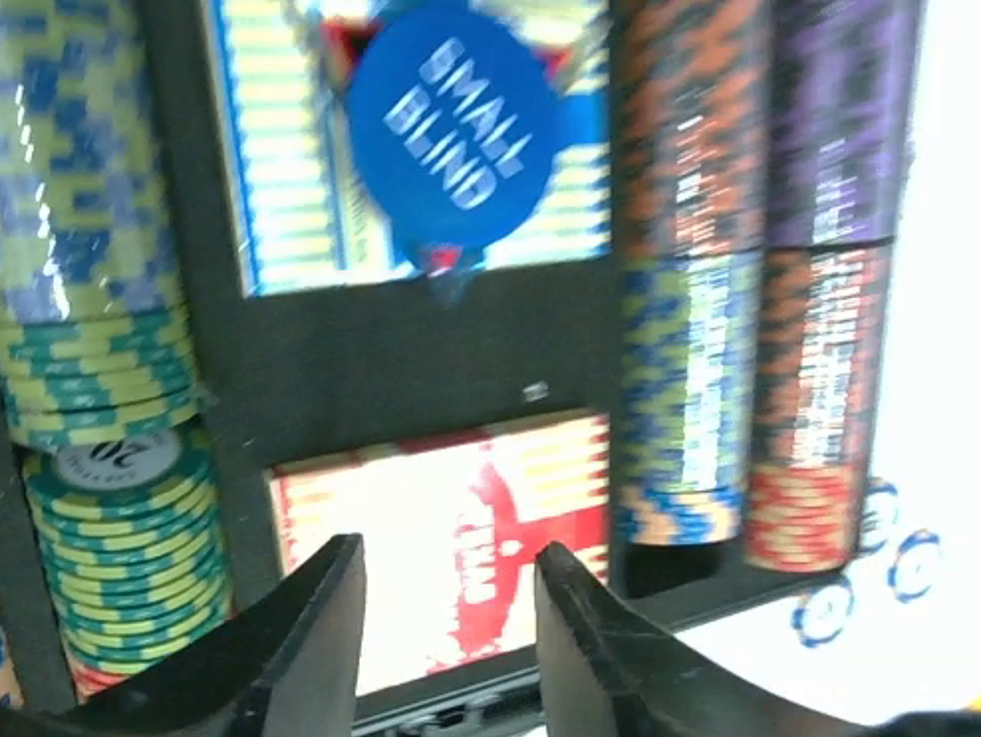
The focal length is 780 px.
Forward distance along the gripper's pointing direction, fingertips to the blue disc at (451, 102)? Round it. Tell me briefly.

Still 8 centimeters.

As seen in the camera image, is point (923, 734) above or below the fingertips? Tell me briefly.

In the camera image, point (923, 734) is below the fingertips.

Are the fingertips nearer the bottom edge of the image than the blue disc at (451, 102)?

Yes.

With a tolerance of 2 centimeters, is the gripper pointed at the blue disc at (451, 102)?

no

